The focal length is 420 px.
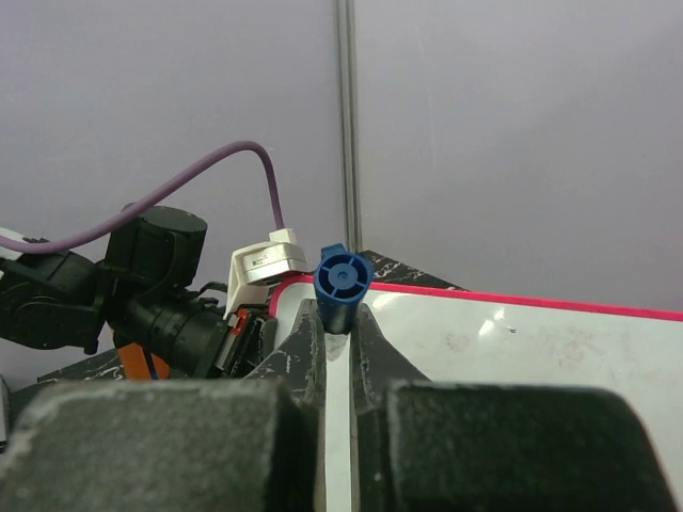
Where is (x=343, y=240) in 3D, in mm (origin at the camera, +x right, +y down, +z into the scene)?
(-6, -49, 1022)

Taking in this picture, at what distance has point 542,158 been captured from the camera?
2.086 ft

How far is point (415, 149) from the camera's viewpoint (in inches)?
32.26

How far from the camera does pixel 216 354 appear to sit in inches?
12.34

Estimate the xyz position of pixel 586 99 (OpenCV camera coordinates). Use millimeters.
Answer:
(329, -220, 565)

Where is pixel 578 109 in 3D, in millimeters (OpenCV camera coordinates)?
(324, -210, 575)

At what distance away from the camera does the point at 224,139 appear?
2.522 ft

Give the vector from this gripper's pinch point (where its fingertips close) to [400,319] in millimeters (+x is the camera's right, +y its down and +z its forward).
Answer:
(43, 25, 164)

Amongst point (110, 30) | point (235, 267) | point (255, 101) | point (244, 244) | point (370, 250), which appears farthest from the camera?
point (370, 250)

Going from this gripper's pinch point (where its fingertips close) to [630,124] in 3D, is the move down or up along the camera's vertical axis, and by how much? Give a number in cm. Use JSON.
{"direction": "up", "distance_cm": 19.6}

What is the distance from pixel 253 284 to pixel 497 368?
189 millimetres

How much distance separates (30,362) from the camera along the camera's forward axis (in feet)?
2.184

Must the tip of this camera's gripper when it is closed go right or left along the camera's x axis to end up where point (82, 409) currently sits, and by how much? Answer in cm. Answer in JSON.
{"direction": "left", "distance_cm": 1.9}

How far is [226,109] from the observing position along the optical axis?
75.7 cm

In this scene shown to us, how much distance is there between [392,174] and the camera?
889mm

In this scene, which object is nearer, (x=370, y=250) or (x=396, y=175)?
(x=396, y=175)

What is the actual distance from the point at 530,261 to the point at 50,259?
668 millimetres

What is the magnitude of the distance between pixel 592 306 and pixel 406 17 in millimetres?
655

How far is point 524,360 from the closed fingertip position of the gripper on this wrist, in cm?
19.4

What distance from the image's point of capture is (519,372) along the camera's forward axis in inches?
11.31

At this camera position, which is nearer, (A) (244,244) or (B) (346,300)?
(B) (346,300)

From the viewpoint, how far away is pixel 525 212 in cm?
68.6

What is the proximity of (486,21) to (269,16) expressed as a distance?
38.4 cm

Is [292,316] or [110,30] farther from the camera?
[110,30]

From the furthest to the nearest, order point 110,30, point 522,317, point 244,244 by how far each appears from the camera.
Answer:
point 244,244 → point 110,30 → point 522,317

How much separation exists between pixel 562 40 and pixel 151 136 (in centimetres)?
63.9

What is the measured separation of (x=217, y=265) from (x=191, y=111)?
28.9cm
